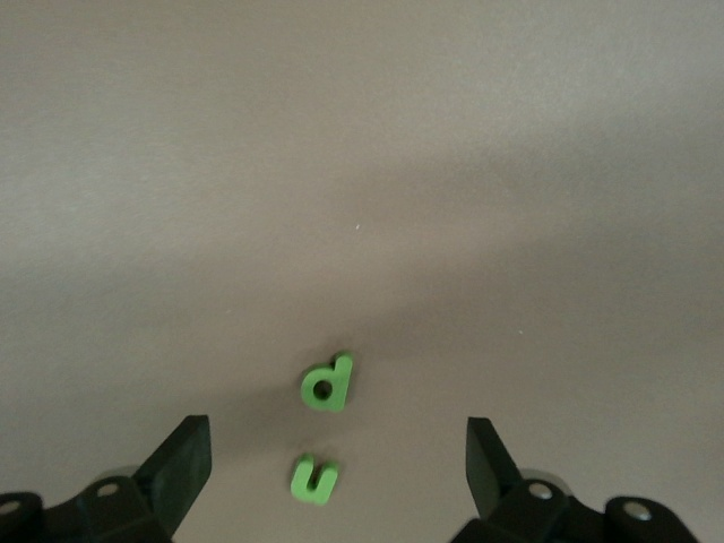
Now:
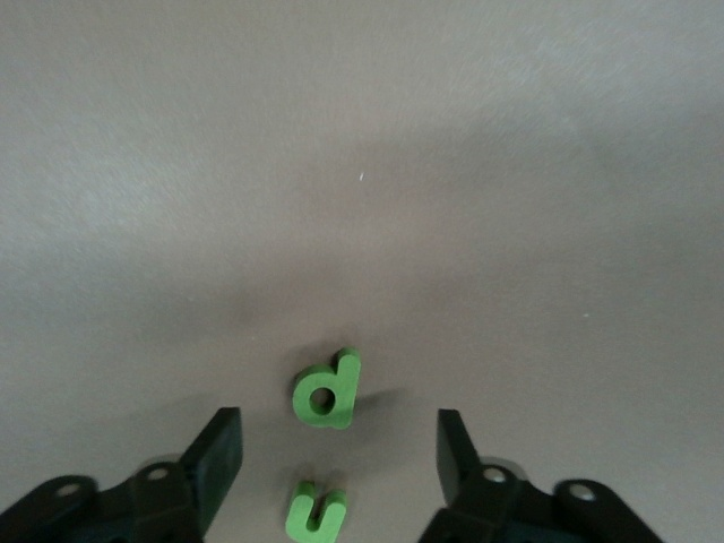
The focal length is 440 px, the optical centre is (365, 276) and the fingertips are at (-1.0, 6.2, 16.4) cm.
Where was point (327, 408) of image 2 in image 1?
[325, 395]
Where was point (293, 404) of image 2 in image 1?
[301, 391]
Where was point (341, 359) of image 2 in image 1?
[338, 359]
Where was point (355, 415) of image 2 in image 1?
[347, 402]
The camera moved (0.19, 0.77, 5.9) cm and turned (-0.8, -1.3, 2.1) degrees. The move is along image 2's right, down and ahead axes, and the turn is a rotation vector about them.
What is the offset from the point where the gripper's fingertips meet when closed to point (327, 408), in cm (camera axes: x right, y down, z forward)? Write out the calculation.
In image 1: (325, 395)
Lens distortion: small
With the camera's turn undone = (325, 395) rotated by (0.8, 1.3, -2.1) degrees = (339, 389)
Shift in y = 389 - 408 = -19 px
Pixels from centre = 389 - 276 = 113 px
Depth = (focal length * move down - pixels from centre * move ahead) / shift = (440 * 0.77 - 113 * 5.9) / (-19) = (338.8 - 666.7) / (-19) = -327.9 / (-19) = 17.3 cm
Right of the camera = (x - centre x) * depth / focal length = (327 - 365) * 17.3 / 440 = -1.5 cm
Down from the camera = (y - centre y) * depth / focal length = (408 - 276) * 17.3 / 440 = 5.2 cm
From the fingertips = (right, down, depth) - fingertips = (-1.5, 5.2, 17.3) - (-1.0, 6.2, 16.4) = (-0.5, -1.0, 0.9) cm
Between the fingers? maybe
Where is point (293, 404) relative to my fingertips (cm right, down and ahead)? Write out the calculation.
In image 1: (301, 391)
Lens distortion: small
With the camera's turn undone = (301, 391) rotated by (0.8, 1.3, -2.1) degrees = (315, 386)
Shift in x = 315 - 293 = 22 px
Pixels from centre = 315 - 365 = -50 px
Depth = (focal length * move right - pixels from centre * move ahead) / shift = (440 * 0.19 - (-50) * 5.9) / 22 = (83.6 - (-295)) / 22 = 378.6 / 22 = 17.2 cm
Right of the camera = (x - centre x) * depth / focal length = (293 - 365) * 17.2 / 440 = -2.8 cm
Down from the camera = (y - centre y) * depth / focal length = (404 - 276) * 17.2 / 440 = 5.0 cm
From the fingertips = (right, down, depth) - fingertips = (-2.8, 5.0, 17.2) - (-1.0, 6.2, 16.4) = (-1.8, -1.2, 0.8) cm
Between the fingers? maybe
